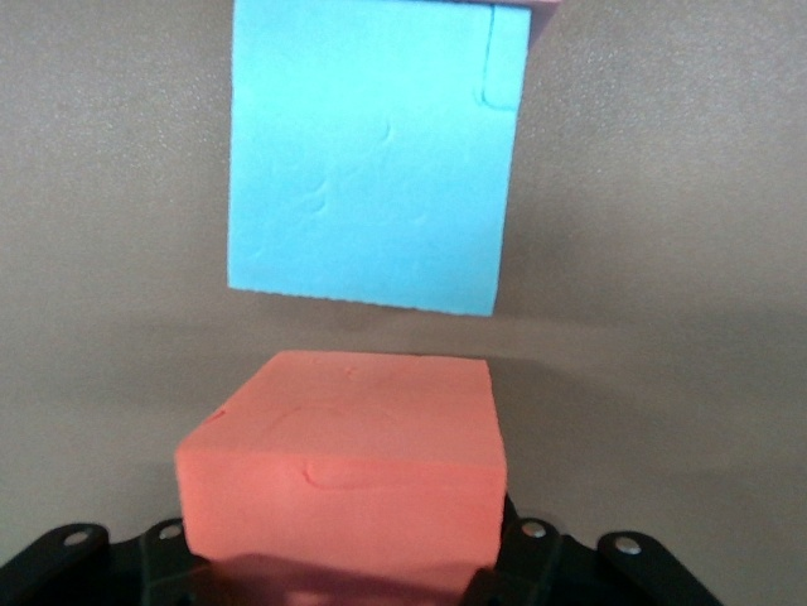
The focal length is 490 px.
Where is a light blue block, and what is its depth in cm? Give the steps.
Position in the image: (372, 152)
Endpoints: (230, 140), (511, 162)
Size in pixels = √((511 - 230)² + (162 - 140)²) = 282 px
Physical size ≈ 5.8 cm
Depth = focal length × physical size / size in pixels = 490 × 5.8 / 282 = 10.1 cm
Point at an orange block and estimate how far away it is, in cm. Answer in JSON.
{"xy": [347, 461], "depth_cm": 8.7}
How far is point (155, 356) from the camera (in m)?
0.171
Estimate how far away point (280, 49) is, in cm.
9.7
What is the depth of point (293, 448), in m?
0.090
